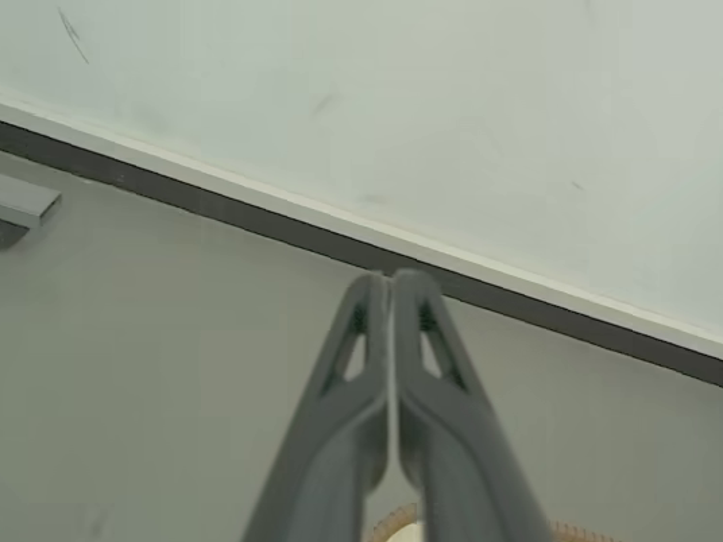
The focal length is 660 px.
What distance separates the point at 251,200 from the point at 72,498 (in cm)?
35.7

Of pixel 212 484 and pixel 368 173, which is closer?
pixel 212 484

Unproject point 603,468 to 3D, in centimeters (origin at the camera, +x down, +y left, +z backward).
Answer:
(20.3, -24.9, -67.6)

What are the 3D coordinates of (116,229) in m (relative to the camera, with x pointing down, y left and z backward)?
(-0.046, 0.270, -0.730)

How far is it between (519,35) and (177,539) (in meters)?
0.52

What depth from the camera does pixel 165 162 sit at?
731mm

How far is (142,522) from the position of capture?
51.8cm

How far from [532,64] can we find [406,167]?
0.551 feet

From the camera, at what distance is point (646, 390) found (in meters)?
0.77

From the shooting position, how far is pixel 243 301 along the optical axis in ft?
2.32

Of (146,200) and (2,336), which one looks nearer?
(2,336)

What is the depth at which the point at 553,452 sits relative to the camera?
674 millimetres

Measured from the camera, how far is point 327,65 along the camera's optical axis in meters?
0.64

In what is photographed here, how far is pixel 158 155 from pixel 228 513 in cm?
39.3

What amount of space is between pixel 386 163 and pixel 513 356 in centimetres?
26.3

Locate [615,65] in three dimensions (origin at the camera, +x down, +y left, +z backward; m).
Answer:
(-0.189, -0.234, -0.589)

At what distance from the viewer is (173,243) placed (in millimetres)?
738

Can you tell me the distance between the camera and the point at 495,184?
0.69 metres

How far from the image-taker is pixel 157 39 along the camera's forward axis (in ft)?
2.13

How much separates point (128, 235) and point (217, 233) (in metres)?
0.10

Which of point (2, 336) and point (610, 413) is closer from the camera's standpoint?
point (2, 336)
